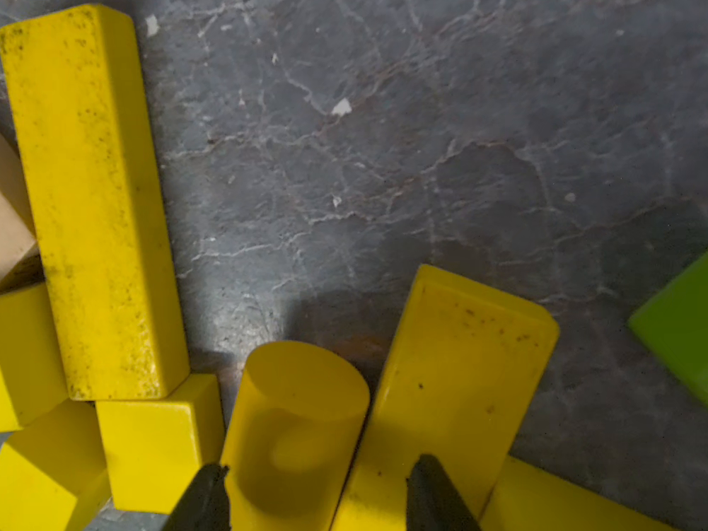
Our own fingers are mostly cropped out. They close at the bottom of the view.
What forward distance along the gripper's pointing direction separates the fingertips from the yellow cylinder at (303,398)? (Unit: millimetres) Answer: 12 millimetres.
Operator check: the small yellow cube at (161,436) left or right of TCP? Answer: Left.
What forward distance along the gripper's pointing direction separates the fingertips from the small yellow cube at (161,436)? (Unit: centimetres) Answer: 2.6 centimetres.
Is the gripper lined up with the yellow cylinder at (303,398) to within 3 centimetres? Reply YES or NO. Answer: YES.
